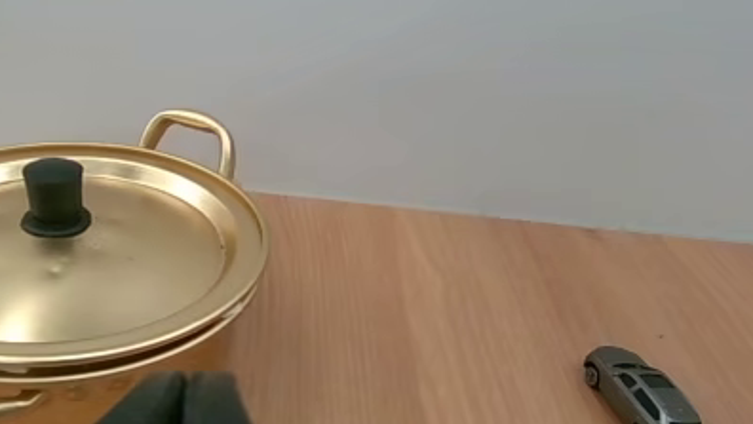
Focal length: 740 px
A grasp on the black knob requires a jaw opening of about 20 mm.
